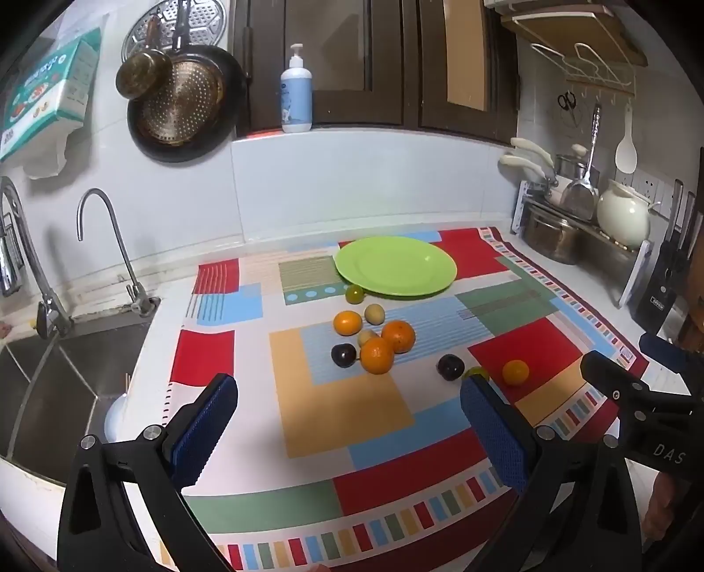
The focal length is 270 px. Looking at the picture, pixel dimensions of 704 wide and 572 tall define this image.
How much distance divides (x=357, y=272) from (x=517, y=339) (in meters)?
0.284

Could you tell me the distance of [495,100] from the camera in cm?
52.1

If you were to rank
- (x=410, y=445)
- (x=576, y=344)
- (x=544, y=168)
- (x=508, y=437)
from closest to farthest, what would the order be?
(x=508, y=437) < (x=410, y=445) < (x=576, y=344) < (x=544, y=168)

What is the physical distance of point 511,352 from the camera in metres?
0.313

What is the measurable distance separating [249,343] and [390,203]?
411mm

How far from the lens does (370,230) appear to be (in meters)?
0.563

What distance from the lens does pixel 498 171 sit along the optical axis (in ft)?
1.892

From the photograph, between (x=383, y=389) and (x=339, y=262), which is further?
(x=339, y=262)

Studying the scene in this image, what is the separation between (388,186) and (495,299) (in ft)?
1.028

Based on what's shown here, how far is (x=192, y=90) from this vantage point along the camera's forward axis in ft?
0.919

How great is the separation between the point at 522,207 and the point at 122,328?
0.995m

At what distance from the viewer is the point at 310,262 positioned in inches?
20.01

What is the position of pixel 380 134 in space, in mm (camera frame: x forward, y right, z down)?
(461, 62, -324)

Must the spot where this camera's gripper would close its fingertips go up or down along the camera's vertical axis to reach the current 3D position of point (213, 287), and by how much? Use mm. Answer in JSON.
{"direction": "up", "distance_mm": 55}

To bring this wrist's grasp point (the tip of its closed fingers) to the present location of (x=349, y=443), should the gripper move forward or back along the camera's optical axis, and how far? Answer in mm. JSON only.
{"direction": "forward", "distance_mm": 97}

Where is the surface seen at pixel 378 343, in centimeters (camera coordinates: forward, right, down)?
(28.8, 3.2, 4.8)

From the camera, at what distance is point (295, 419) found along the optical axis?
0.248m

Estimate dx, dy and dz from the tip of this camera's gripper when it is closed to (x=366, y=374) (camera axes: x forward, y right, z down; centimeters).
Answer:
(16.7, 2.0, 5.1)

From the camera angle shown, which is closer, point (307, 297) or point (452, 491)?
point (452, 491)

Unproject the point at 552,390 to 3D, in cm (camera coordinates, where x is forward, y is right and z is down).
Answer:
(25.3, 25.6, 11.5)

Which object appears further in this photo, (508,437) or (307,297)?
(307,297)

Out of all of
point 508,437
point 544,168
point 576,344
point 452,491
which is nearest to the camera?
point 508,437

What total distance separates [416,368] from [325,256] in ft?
0.988

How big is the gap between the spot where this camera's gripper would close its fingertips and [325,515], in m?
0.149

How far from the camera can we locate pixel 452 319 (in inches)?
14.76

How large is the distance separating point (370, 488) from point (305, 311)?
10.32 inches

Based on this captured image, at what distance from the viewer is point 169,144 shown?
1.061 ft
